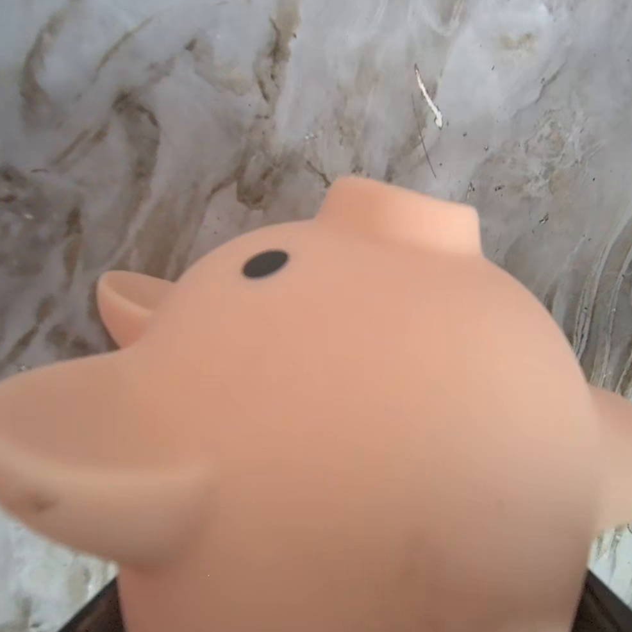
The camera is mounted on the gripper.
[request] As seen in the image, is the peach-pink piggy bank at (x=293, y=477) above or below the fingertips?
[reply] In the image, the peach-pink piggy bank at (x=293, y=477) is above the fingertips.
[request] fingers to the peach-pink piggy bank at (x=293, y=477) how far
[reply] Around 0.052 metres, I'd say.
